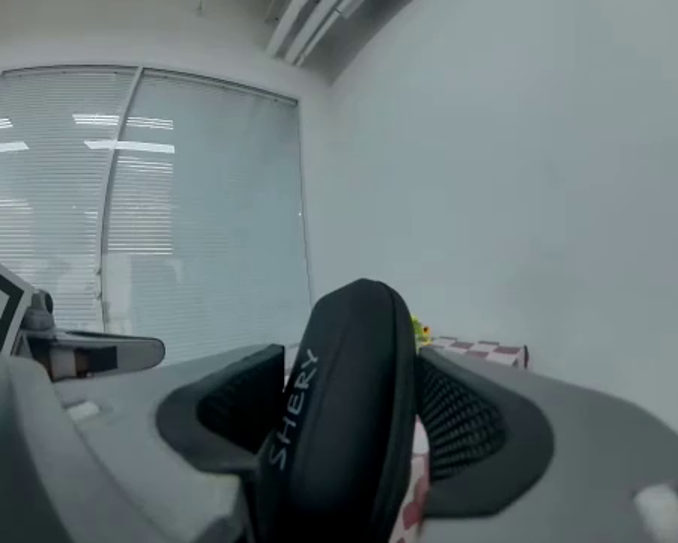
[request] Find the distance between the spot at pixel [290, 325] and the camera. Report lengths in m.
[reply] 1.28
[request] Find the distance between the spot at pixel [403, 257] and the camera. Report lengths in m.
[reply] 1.07
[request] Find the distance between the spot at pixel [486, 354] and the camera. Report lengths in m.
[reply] 0.66
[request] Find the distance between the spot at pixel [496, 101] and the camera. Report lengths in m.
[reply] 0.59
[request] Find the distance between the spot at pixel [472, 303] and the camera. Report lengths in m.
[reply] 0.81
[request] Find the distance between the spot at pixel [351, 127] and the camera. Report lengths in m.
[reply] 1.30
